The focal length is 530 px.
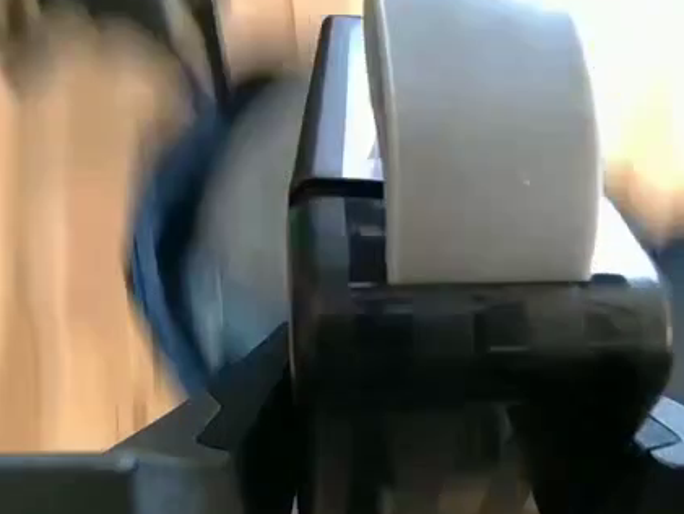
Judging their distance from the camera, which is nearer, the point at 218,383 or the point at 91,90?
the point at 218,383

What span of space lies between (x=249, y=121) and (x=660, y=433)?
0.342 meters

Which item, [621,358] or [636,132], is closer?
[621,358]

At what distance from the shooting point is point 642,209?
34.9 centimetres

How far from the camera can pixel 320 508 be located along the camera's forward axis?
0.072 meters

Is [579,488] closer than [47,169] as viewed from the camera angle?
Yes

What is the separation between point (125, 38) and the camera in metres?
0.385

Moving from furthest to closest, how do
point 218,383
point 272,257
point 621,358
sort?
1. point 272,257
2. point 218,383
3. point 621,358

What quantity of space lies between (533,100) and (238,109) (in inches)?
13.25

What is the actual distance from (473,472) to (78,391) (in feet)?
1.119

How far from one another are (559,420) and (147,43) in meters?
0.403

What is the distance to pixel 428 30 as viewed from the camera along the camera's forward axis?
6.1 cm

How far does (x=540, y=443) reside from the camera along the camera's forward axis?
6.3 cm

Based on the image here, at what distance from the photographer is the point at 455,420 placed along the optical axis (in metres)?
0.060

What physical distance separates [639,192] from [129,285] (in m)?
0.350

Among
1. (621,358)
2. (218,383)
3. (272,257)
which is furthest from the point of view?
(272,257)

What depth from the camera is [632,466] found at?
0.062 metres

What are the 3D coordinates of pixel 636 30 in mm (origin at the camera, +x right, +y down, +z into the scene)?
(212, -163, 369)

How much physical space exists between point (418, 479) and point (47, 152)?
38.7cm

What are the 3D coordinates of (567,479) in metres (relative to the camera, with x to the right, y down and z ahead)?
(0.030, 0.029, 0.069)

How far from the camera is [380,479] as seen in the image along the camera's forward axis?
0.068 metres

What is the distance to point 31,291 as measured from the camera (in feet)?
1.173

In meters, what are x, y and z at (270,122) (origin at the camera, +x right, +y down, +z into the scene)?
(-0.049, -0.092, 0.366)
